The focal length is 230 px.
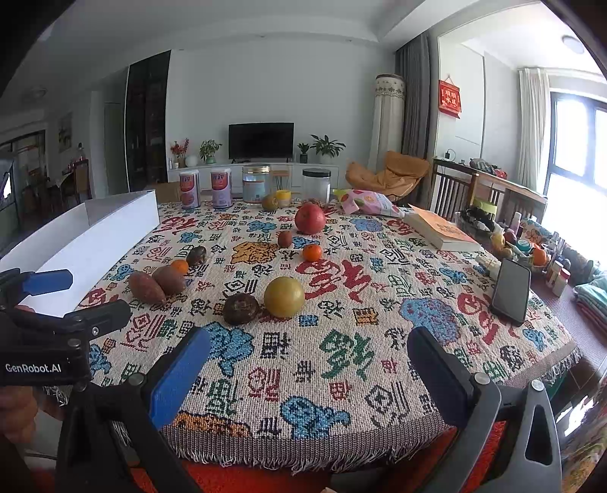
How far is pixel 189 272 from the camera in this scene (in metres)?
0.361

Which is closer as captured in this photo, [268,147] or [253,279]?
[253,279]

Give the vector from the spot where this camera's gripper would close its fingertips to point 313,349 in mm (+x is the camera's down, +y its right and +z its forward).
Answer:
(61, 5, 115)

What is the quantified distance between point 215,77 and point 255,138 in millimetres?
1144

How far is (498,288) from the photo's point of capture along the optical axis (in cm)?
31.5

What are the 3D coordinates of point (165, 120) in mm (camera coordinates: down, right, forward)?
(-1965, -1985, 2380)

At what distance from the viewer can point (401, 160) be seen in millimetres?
2271

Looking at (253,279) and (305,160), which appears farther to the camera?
(305,160)

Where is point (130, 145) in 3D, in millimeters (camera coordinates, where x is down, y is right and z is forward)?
(-1752, -2683, 2456)

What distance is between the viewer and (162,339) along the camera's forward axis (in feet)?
0.751

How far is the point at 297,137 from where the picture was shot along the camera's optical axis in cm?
279.0

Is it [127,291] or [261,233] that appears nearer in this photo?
[127,291]

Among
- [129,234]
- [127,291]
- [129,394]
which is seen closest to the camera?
[129,394]

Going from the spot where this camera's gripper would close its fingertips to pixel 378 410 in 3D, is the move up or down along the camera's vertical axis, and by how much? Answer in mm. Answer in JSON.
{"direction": "down", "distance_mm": 101}

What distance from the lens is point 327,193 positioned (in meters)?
0.673

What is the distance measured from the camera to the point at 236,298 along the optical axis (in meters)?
0.275

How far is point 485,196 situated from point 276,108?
2859 mm

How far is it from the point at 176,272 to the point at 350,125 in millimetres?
3132

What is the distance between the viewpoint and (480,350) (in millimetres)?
226

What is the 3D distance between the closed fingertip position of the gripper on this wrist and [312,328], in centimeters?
14.9

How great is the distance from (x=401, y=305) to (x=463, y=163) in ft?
7.538

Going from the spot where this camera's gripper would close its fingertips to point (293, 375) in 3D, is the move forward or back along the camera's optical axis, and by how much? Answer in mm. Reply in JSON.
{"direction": "forward", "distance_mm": 84}

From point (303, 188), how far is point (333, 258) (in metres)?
0.332

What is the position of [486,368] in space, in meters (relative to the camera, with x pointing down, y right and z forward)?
(0.132, 0.220, 0.200)

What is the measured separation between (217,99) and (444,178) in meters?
2.984

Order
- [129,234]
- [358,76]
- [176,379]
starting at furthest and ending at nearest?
[358,76] → [129,234] → [176,379]

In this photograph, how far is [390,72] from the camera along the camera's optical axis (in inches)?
91.53
